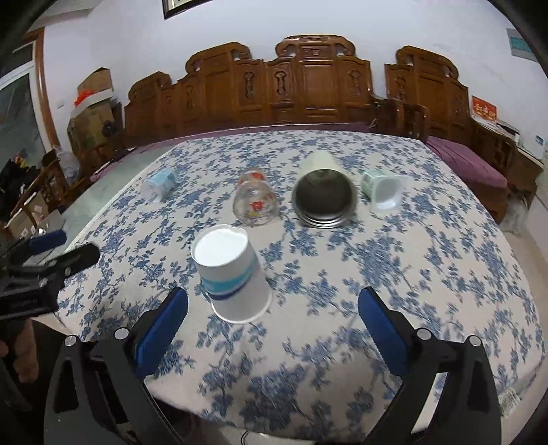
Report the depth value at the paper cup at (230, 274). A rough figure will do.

About 17 cm.

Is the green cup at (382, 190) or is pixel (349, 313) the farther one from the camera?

the green cup at (382, 190)

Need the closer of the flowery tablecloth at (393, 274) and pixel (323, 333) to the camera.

Pixel (323, 333).

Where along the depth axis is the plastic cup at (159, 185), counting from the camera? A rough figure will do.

Somewhere near 40 cm.

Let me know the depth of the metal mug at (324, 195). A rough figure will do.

About 31 cm.

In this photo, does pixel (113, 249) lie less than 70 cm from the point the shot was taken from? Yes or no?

Yes.

